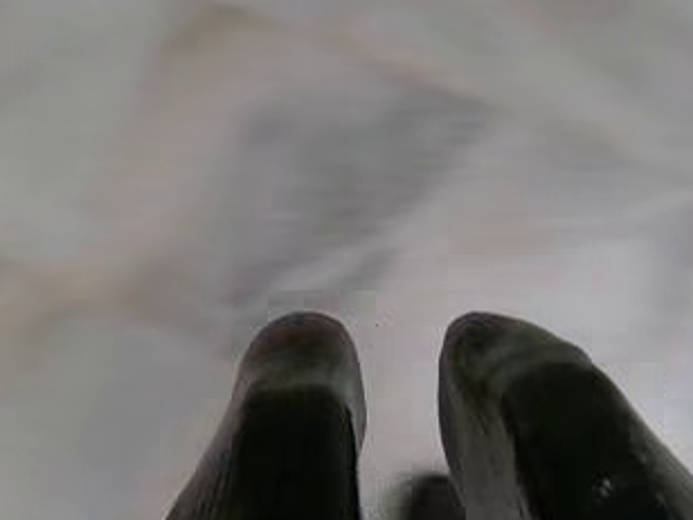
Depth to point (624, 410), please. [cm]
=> about 8 centimetres
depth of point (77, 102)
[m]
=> about 0.77 metres
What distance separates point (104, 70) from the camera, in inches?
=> about 30 inches
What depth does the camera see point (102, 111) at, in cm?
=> about 77 centimetres
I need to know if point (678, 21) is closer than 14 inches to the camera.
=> no
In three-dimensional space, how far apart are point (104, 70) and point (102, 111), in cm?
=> about 4 centimetres
